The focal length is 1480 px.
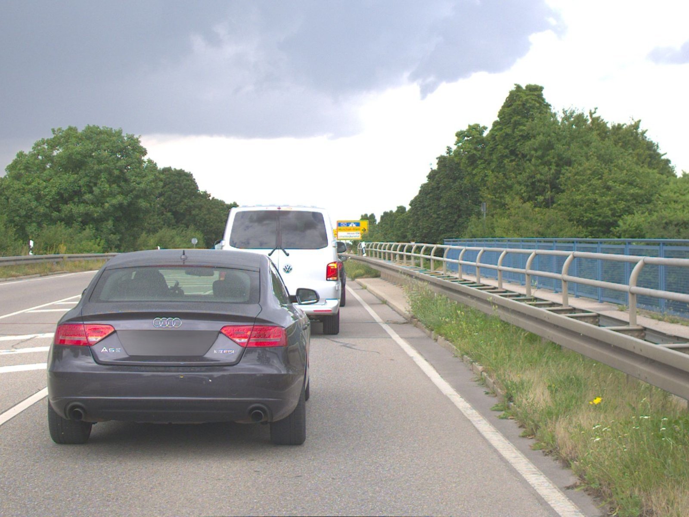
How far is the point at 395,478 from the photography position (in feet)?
30.6

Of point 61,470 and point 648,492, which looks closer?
point 648,492

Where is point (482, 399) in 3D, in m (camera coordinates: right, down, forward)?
(1.29, 1.31, 13.81)

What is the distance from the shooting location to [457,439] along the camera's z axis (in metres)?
11.2

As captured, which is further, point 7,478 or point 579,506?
point 7,478

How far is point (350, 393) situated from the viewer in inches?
565

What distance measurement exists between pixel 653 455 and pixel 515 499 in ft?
2.73

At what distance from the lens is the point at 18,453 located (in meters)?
10.1

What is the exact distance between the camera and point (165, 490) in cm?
883

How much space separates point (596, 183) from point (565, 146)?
3.79 meters

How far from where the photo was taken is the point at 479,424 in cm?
1204

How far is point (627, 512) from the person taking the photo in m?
7.85

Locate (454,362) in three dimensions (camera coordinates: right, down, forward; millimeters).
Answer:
(1333, 1247, 17892)

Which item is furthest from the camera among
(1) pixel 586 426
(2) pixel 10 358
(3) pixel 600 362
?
(2) pixel 10 358

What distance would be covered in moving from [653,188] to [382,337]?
3633 centimetres

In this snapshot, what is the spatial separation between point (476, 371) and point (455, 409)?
3.56m

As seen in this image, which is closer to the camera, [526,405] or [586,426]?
[586,426]

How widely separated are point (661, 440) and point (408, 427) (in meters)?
3.38

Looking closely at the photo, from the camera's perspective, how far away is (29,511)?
8167 millimetres

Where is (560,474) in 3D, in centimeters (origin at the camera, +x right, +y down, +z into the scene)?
(139, 138, 952)

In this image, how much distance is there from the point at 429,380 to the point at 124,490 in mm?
7078

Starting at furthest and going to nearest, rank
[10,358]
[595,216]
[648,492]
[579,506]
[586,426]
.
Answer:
[595,216] → [10,358] → [586,426] → [579,506] → [648,492]

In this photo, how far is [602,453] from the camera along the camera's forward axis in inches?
364
